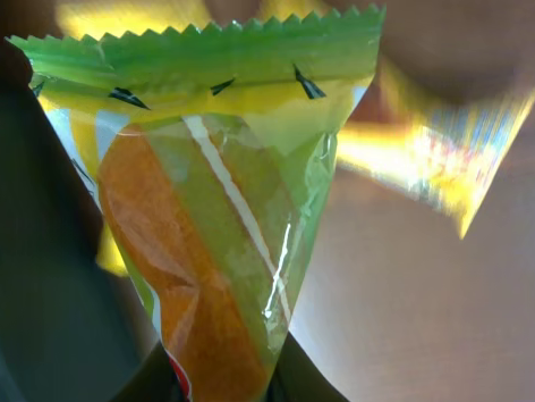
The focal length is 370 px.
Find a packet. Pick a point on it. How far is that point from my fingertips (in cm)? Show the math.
Where the fingertips would meet: at (219, 338), depth ≈ 9.5 cm
Packet: at (433, 152), depth ≈ 15.7 cm
Forward = object depth − fingertip depth = 15.7 − 9.5 = 6.2 cm
Right of the fingertips ≈ 9.2 cm
Down from the fingertips ≈ -5.6 cm
Distance = √(forward² + right² + down²) = √(6.2² + 9.2² + (-5.6)²) = 12.4 cm
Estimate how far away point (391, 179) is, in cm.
16.2
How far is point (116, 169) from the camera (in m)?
0.065
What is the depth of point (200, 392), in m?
0.063
